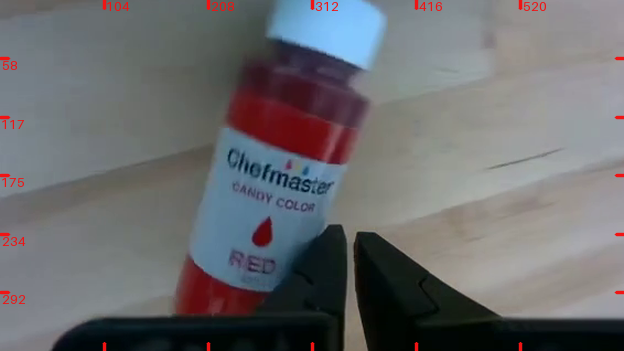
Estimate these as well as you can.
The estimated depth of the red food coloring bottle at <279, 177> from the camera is 8.8 cm.
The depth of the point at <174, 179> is 11.7 cm.
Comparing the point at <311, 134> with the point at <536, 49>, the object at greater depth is the point at <536, 49>.
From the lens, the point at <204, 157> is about 11.6 cm away.
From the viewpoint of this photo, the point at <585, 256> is 16.6 cm away.
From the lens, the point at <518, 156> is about 14.0 cm away.
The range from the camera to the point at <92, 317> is 12.7 cm.
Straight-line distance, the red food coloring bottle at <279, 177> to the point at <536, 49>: 10.8 cm.
